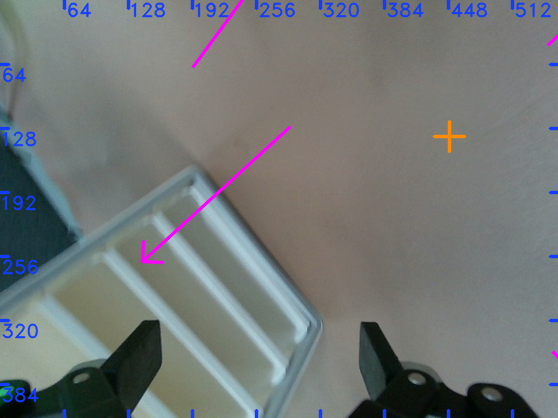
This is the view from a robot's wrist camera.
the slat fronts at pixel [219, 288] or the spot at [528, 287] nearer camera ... the spot at [528, 287]
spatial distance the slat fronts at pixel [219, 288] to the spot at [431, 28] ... 330 millimetres
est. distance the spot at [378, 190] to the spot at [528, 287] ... 160 millimetres
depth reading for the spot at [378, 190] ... 328 millimetres
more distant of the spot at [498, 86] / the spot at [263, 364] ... the spot at [263, 364]
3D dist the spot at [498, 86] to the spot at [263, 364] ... 383 millimetres
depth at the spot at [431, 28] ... 241 millimetres
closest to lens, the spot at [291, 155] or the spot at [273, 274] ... the spot at [291, 155]
